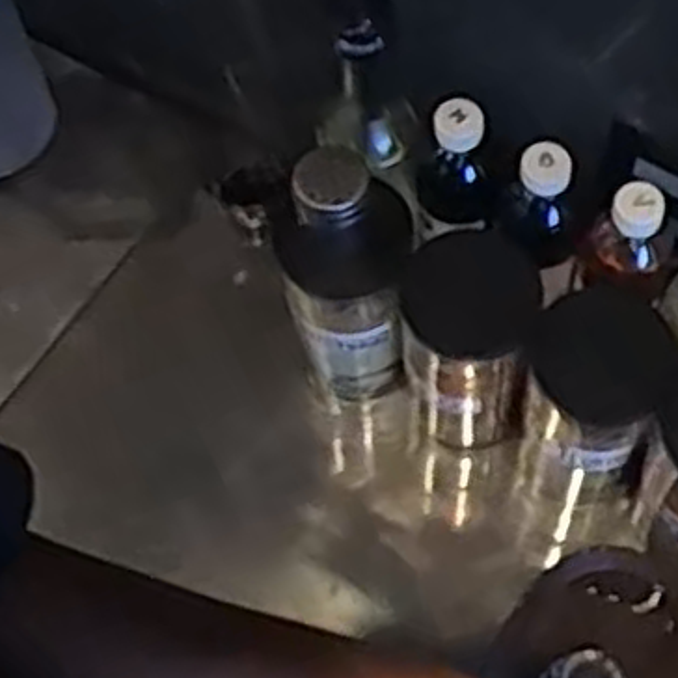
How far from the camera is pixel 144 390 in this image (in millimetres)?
1025

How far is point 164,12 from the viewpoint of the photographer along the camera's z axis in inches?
40.71

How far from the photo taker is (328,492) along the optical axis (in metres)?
0.991

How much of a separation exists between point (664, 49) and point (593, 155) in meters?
0.105

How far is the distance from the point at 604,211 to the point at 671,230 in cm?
4.7

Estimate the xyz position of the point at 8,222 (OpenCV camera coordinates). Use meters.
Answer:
(-0.268, -0.096, 1.045)

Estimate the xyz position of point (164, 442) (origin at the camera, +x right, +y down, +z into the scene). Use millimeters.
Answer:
(-137, 82, 1016)

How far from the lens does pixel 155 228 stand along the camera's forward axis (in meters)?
1.036

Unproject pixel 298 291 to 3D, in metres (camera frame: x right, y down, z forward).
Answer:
(-0.026, -0.032, 0.844)

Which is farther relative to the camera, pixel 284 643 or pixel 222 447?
pixel 222 447

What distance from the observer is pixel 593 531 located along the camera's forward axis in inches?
36.98

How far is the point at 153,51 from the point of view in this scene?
1089mm

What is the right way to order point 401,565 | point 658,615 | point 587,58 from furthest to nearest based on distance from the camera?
point 401,565 > point 658,615 > point 587,58

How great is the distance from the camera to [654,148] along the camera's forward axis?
29.72 inches

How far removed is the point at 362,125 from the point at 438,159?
2.28 inches

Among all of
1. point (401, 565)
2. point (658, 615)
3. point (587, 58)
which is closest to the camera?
point (587, 58)

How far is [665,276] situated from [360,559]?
13.13 inches

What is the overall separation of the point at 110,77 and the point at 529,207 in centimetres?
48.0

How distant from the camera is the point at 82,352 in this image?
103.4 cm

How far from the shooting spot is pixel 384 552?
3.181 ft

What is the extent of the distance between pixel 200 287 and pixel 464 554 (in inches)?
12.11

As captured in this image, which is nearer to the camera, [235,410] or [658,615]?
[658,615]

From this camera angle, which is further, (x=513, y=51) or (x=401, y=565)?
(x=401, y=565)
